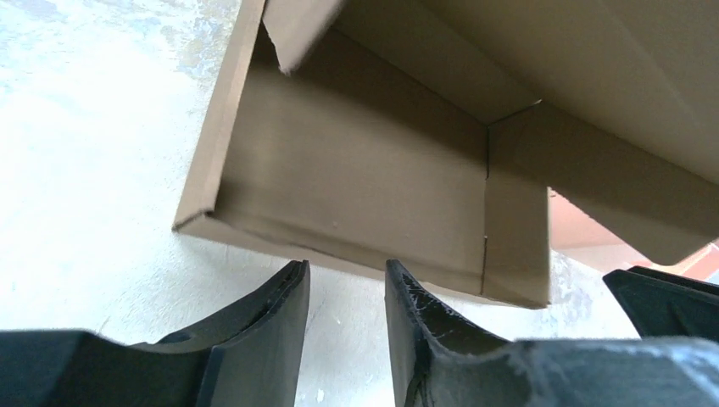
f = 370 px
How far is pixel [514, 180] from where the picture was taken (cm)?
Around 32.6 centimeters

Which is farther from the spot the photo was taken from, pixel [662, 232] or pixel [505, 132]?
Pixel [505, 132]

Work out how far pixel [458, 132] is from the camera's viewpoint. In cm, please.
Around 33.4 centimeters

